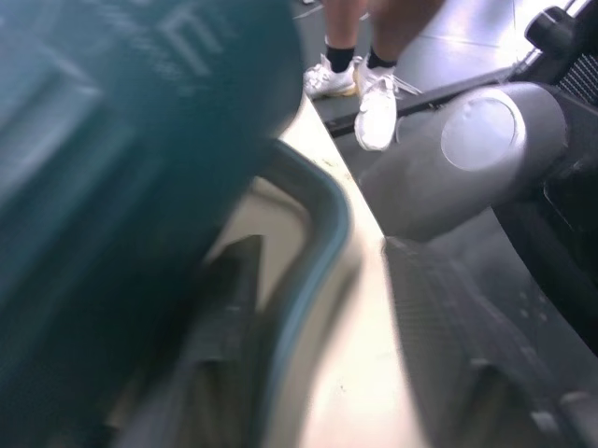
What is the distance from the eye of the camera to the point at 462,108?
0.270 meters

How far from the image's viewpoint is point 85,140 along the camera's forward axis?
0.201 feet

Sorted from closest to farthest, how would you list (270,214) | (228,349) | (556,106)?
(228,349) → (270,214) → (556,106)

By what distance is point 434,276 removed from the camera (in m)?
0.072

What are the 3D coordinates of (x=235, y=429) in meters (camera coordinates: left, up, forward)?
(0.012, -0.040, 0.071)

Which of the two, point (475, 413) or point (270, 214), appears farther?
point (270, 214)

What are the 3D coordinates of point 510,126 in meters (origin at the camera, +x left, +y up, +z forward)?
(-0.146, 0.069, 0.252)

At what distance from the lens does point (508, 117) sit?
25.4 centimetres

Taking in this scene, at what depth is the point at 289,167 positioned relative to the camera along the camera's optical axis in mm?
104

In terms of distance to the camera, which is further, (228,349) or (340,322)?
(340,322)

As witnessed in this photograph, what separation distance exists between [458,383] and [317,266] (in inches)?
1.47

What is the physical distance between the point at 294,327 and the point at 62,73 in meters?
0.065

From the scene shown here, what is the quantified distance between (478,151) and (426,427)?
0.761 feet

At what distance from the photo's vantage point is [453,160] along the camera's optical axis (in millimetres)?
270

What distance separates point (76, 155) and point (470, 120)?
26.9cm

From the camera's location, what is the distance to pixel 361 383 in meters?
0.091

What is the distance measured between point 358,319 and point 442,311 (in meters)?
0.039

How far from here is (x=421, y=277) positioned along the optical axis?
0.242 ft

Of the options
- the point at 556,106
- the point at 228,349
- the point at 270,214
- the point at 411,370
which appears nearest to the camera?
the point at 228,349

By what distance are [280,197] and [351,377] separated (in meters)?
0.057

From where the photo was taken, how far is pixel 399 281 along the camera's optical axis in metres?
0.086

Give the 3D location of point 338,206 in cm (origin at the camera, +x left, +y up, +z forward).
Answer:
(-1.1, 0.5, 10.0)

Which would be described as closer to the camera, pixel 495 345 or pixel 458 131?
pixel 495 345
